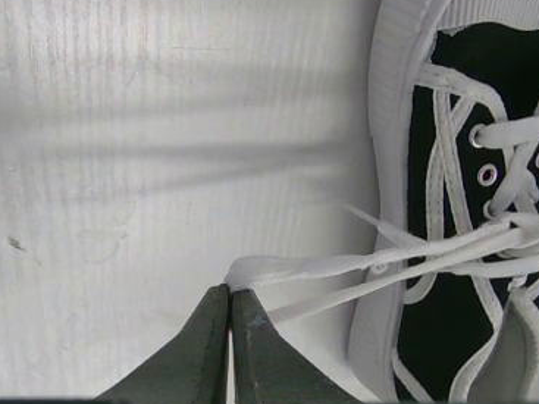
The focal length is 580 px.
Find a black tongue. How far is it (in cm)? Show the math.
Location: (514, 62)
Edges: (516, 30), (516, 118)
Size in the image = 118 - 30 = 88 px
Physical size ≈ 3.4 cm
Depth = focal length · physical size / size in the image = 580 · 3.4 / 88 = 22.4 cm
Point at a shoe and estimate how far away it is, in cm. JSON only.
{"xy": [498, 11], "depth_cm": 20.8}
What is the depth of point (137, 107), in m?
0.19
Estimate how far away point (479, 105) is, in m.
0.21
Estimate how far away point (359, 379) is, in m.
0.30
